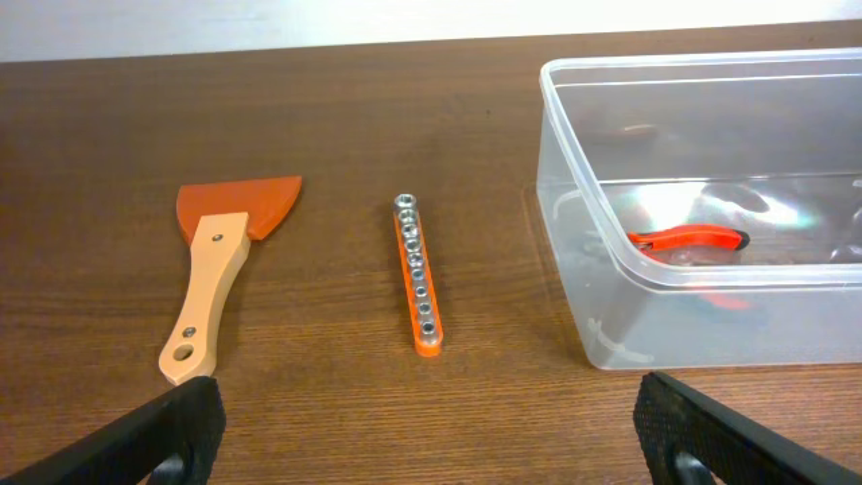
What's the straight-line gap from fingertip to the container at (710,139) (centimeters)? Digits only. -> 33.4
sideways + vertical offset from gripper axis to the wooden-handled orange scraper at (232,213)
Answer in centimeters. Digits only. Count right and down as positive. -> [-14.6, 4.7]
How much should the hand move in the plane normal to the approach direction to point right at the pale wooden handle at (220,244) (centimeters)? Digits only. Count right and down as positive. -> [-14.3, 5.7]
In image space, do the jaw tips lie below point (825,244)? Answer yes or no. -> yes
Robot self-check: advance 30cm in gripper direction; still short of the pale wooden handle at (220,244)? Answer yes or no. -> no
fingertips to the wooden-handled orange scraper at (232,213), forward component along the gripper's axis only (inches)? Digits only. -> 8.8
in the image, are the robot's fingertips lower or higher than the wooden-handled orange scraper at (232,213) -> lower
